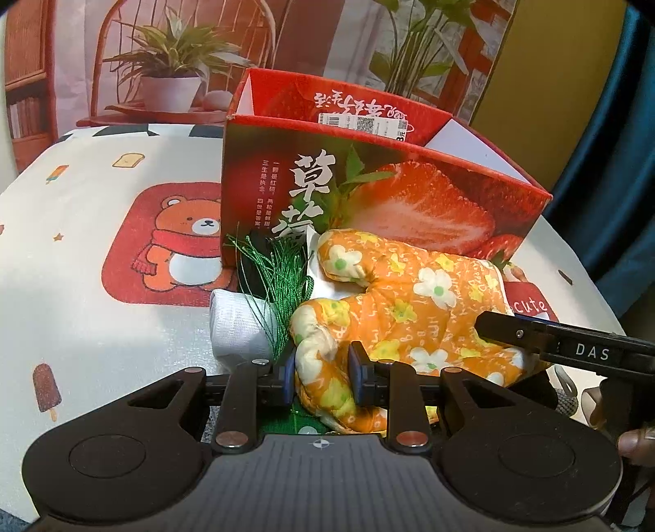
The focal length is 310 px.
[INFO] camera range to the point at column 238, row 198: 19.5 centimetres.
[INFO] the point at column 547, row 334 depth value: 14.4 centimetres.
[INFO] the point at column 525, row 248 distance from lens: 42.5 centimetres.
